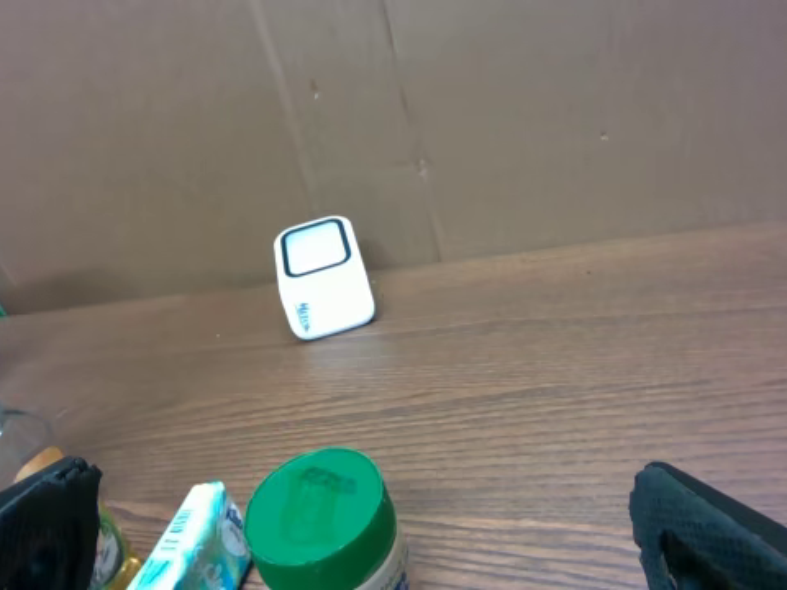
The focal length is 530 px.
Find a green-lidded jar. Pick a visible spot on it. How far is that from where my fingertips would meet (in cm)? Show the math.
Where the fingertips would meet: at (377, 488), depth: about 9.5 cm
Green-lidded jar: at (323, 533), depth: about 22.0 cm
Forward = object depth - fingertip depth = 22.0 - 9.5 = 12.5 cm
Right of the fingertips: about -2.3 cm
Down from the fingertips: about 6.5 cm
Distance = sqrt(forward^2 + right^2 + down^2) = sqrt(12.5^2 + (-2.3)^2 + 6.5^2) = 14.3 cm
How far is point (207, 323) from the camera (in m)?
0.67
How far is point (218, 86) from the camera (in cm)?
62.6
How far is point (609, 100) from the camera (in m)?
0.52
